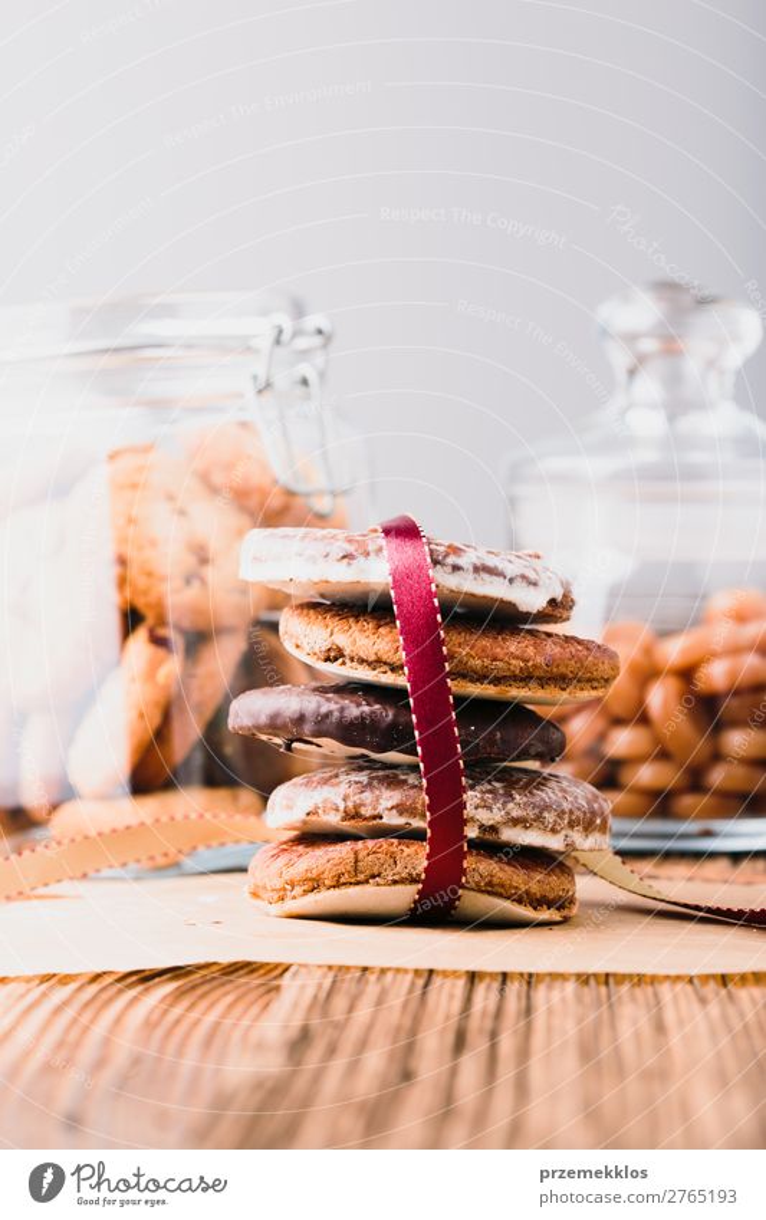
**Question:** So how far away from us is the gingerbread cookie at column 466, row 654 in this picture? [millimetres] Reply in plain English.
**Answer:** The camera is 425 mm from the gingerbread cookie at column 466, row 654.

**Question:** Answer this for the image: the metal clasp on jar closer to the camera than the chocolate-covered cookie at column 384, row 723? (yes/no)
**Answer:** No

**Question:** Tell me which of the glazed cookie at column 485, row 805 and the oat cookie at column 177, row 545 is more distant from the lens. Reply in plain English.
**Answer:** That would be the oat cookie.

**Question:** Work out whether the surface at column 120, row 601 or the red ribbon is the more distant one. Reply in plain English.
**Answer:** The surface at column 120, row 601 is more distant.

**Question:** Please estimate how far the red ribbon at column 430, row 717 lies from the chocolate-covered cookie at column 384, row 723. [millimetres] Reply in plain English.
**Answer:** Straight line: 15 mm.

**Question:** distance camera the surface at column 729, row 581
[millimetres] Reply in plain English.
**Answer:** Its depth is about 544 mm.

